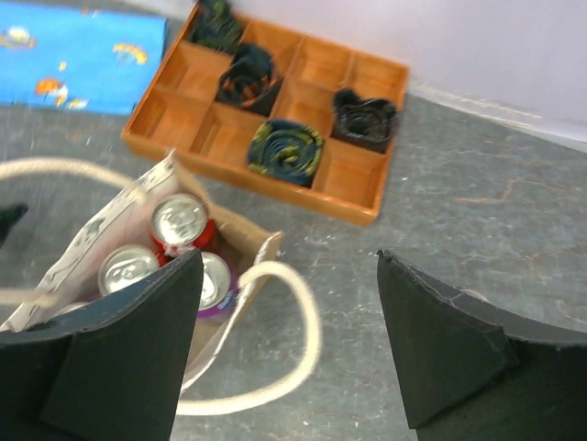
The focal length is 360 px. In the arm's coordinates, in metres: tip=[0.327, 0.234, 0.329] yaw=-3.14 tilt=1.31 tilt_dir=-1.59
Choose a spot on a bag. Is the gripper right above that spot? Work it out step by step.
Bag: pixel (121, 224)
Spot straight below the gripper: (269, 339)
Offset right in the image ≈ -0.147 m
Offset up in the image ≈ 0.089 m
Image right, in the arm's axes = (cos(yaw), sin(yaw)) = (cos(-3.14), sin(-3.14)) = (-1.000, -0.002)
Image up, in the arm's axes = (-sin(yaw), cos(yaw)) = (0.002, -1.000)
Move = offset right × image right + offset up × image up = -0.147 × (-1.000, -0.002) + 0.089 × (0.002, -1.000) = (0.147, -0.089) m
Goal = tip + move = (0.327, 0.234) + (0.147, -0.089) = (0.474, 0.145) m
Length of the move = √(0.147² + (-0.089)²) = 0.172 m
Lined up (within 0.02 m)? 0.172 ≥ 0.02, so no
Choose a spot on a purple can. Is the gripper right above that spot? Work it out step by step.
Purple can: pixel (218, 285)
Spot straight below the gripper: (269, 339)
Offset right in the image ≈ -0.051 m
Offset up in the image ≈ 0.037 m
Image right, in the arm's axes = (cos(yaw), sin(yaw)) = (cos(-3.14), sin(-3.14)) = (-1.000, -0.002)
Image up, in the arm's axes = (-sin(yaw), cos(yaw)) = (0.002, -1.000)
Move = offset right × image right + offset up × image up = -0.051 × (-1.000, -0.002) + 0.037 × (0.002, -1.000) = (0.051, -0.037) m
Goal = tip + move = (0.327, 0.234) + (0.051, -0.037) = (0.378, 0.197) m
Length of the move = √(0.051² + (-0.037)²) = 0.063 m
Lined up (within 0.02 m)? 0.063 ≥ 0.02, so no
